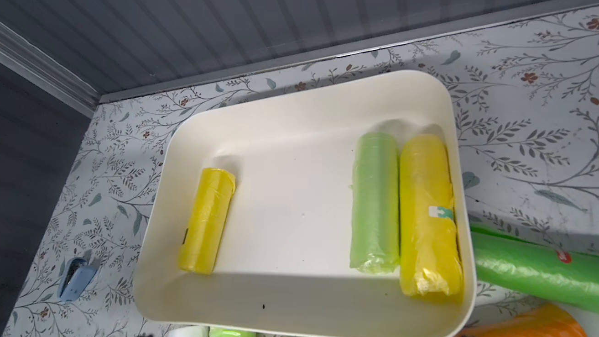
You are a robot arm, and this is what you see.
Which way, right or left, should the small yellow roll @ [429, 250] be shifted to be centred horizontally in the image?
left
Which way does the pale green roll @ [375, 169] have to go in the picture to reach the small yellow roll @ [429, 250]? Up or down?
down
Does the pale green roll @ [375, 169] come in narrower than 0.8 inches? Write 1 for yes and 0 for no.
0
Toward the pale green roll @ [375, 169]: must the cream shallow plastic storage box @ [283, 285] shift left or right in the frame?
right
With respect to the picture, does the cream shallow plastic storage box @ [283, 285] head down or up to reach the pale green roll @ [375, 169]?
up
